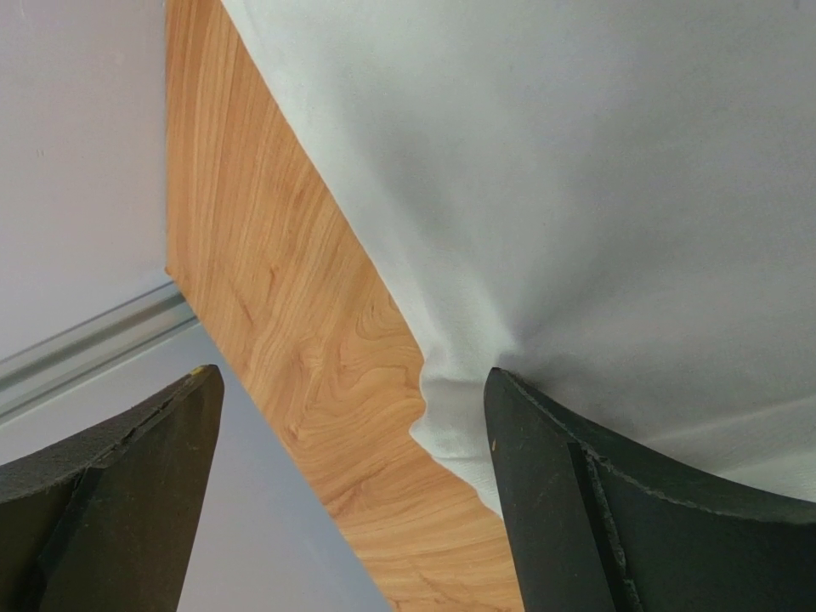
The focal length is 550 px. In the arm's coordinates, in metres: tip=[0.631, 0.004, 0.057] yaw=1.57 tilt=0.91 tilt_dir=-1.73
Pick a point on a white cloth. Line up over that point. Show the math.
White cloth: at (597, 191)
Going straight down, the gripper lands at: (426, 338)
Gap right in the picture ≈ 0.031 m
Gap up in the picture ≈ 0.061 m
Picture right, in the arm's axes = (cos(yaw), sin(yaw)) = (cos(1.57), sin(1.57)) = (0.001, 1.000)
Picture up, in the arm's axes = (-sin(yaw), cos(yaw)) = (-1.000, 0.001)
Move = gap right × picture right + gap up × picture up = 0.031 × (0.001, 1.000) + 0.061 × (-1.000, 0.001) = (-0.061, 0.031) m
Goal = tip + move = (0.631, 0.004) + (-0.061, 0.031) = (0.570, 0.035) m
Distance to move = √((-0.061)² + 0.031²) = 0.068 m
Lined up already (within 0.02 m)? 0.068 ≥ 0.02, so no
